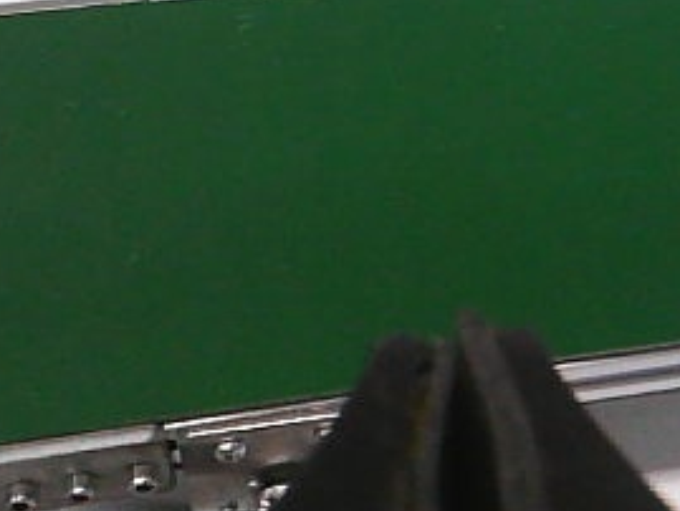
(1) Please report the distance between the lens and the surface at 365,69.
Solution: 37.7 cm
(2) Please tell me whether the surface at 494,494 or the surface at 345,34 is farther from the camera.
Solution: The surface at 345,34
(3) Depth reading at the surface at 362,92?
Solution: 37.2 cm
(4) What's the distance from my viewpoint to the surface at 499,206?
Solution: 34.5 cm
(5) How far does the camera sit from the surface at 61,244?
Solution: 34.6 cm
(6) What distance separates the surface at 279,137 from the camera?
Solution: 36.4 cm
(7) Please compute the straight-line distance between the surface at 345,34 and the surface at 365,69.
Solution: 1.6 cm
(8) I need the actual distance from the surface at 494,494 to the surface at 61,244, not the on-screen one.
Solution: 27.0 cm
